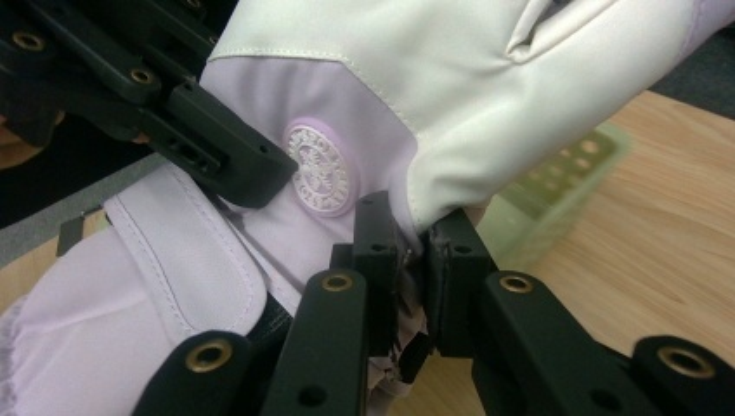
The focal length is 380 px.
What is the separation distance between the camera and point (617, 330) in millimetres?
236

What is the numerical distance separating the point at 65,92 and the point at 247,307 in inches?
2.57

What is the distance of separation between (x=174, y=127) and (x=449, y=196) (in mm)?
78

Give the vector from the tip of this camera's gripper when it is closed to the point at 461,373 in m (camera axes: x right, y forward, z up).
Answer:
(0.051, 0.122, -0.097)

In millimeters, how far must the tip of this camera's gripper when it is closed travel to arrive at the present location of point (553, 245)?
211

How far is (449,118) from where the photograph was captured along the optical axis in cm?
8.8

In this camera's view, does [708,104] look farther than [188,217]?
Yes

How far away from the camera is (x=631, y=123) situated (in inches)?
13.31

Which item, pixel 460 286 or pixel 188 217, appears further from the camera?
pixel 188 217

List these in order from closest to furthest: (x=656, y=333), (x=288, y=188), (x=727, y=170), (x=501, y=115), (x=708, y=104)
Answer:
(x=501, y=115)
(x=288, y=188)
(x=656, y=333)
(x=727, y=170)
(x=708, y=104)

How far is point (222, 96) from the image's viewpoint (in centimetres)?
10.0

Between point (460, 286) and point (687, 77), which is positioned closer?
point (460, 286)

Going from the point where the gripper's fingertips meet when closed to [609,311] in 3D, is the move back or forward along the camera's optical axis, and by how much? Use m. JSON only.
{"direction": "forward", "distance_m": 0.131}

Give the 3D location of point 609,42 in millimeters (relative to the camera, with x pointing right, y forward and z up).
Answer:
(47, 72, 32)

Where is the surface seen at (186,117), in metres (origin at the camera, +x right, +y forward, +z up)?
(-0.050, 0.105, 0.025)

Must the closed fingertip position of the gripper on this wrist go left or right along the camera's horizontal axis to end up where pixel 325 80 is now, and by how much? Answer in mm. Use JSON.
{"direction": "left", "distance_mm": 19}

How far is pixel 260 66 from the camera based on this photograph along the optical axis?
94 millimetres

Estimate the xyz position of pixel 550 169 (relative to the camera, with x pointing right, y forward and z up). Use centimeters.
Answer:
(13.9, 28.5, 2.9)

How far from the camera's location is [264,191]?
0.098m

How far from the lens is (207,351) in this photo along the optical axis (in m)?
0.056

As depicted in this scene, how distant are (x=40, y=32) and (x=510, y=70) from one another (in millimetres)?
112

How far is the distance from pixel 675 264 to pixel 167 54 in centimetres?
32.1

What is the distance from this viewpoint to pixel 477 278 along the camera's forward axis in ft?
0.252

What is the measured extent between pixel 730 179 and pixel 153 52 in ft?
1.279

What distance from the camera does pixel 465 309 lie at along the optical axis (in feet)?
0.261

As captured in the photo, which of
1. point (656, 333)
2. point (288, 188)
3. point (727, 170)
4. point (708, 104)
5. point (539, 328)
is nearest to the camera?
point (539, 328)
